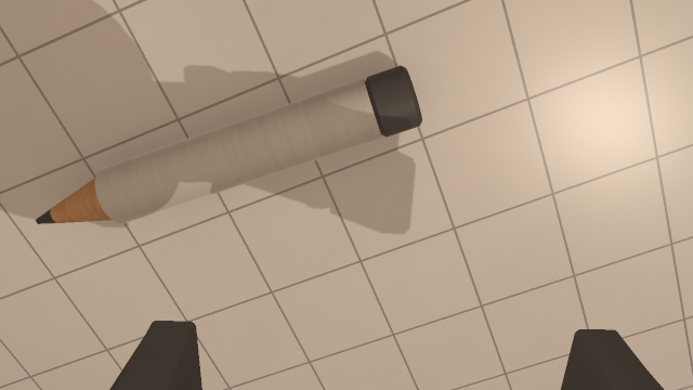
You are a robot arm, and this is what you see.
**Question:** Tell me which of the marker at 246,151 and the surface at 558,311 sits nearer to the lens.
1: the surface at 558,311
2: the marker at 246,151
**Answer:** 2

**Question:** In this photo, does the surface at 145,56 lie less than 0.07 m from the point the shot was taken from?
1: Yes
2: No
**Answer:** 2

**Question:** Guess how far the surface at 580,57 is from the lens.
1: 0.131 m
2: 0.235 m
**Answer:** 1

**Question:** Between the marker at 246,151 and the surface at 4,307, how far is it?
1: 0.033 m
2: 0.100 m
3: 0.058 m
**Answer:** 2

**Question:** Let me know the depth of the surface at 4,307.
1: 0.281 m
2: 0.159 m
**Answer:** 2

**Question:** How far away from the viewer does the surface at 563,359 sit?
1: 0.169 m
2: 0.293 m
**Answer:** 1

